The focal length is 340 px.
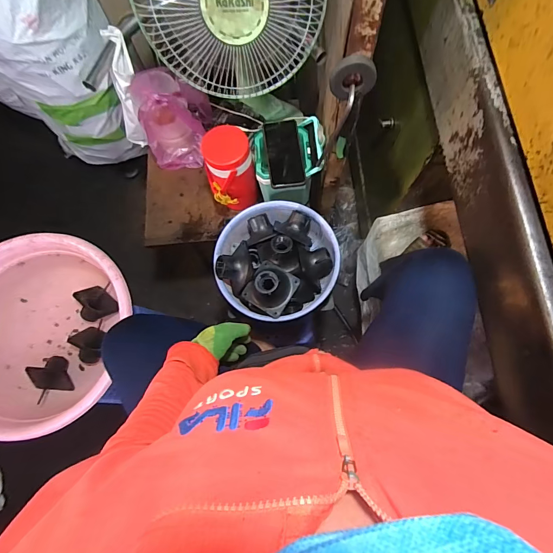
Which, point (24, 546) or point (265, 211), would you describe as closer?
point (24, 546)

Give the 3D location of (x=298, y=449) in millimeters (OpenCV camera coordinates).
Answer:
(15, 114, 220)

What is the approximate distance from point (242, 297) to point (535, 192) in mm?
514

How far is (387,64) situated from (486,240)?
693mm

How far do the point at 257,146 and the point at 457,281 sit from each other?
0.530 metres

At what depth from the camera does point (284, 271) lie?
70.2 centimetres

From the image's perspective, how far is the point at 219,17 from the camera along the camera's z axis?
0.607 metres

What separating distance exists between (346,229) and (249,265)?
0.621 meters

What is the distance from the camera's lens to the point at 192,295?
50.57 inches

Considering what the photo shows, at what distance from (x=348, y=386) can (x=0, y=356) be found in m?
0.876

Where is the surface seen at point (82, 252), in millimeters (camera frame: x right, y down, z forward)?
(-429, -51, 769)

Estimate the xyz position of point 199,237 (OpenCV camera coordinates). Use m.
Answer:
(-0.206, -0.104, 0.919)

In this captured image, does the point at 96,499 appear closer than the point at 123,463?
Yes

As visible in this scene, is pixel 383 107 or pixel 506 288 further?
pixel 383 107

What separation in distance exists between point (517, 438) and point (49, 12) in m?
1.213

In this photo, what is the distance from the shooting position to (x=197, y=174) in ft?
3.214

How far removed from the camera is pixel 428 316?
481mm

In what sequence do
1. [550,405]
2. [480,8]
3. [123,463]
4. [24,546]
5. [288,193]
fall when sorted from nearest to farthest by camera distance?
[24,546] < [123,463] < [550,405] < [480,8] < [288,193]

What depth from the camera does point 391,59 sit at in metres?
0.937

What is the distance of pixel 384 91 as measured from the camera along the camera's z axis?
3.293 ft

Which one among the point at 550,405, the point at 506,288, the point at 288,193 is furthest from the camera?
the point at 288,193

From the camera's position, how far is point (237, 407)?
0.901ft

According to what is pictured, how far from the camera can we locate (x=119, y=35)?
832 mm
